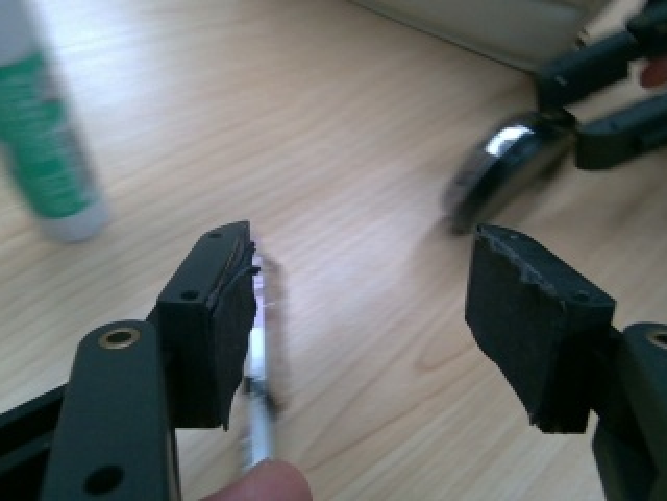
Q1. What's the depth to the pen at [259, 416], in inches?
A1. about 5.0 inches

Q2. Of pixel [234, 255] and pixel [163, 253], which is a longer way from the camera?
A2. pixel [163, 253]

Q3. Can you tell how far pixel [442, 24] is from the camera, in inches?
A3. about 10.2 inches

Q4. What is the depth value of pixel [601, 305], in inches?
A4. about 2.6 inches

